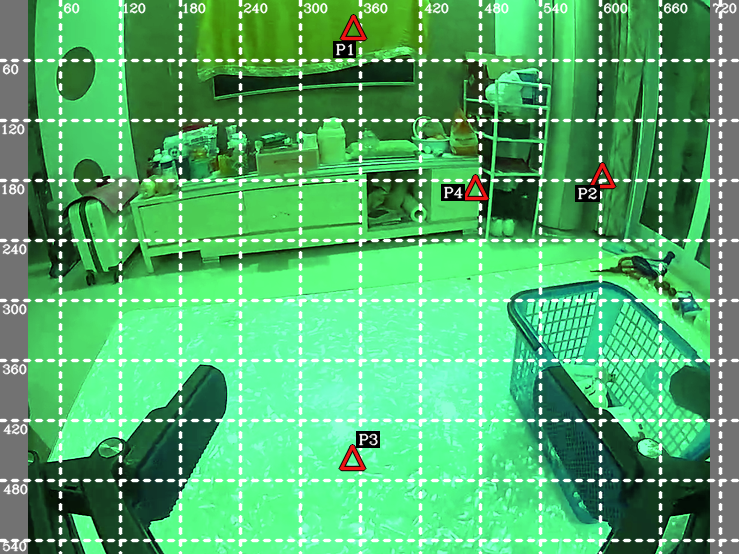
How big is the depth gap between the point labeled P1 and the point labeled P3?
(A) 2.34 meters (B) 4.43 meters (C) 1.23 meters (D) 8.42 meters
(C) 1.23 meters
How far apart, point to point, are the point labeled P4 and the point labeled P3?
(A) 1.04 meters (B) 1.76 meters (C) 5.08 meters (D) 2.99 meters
(B) 1.76 meters
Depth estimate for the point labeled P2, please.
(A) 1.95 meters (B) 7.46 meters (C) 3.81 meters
(A) 1.95 meters
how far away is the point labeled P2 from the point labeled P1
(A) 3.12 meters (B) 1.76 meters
(B) 1.76 meters
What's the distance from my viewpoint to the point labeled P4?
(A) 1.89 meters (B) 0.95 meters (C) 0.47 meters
(A) 1.89 meters
